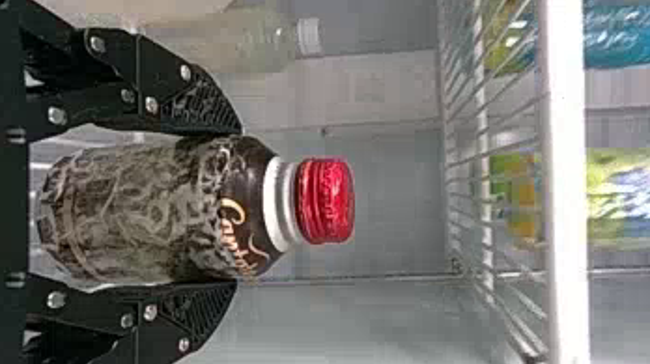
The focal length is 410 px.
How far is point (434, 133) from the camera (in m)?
0.494
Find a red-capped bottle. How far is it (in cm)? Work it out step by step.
Pixel: (189, 210)
Endpoints: (37, 220), (354, 198)
Size in pixels = sqrt((354 - 37)^2 + (220 - 198)^2) = 318 px
Physical size ≈ 13.8 cm
Distance = focal length * physical size / size in pixels = 410 * 13.8 / 318 = 17.8 cm
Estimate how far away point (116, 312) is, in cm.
11.5
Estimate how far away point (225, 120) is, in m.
0.178
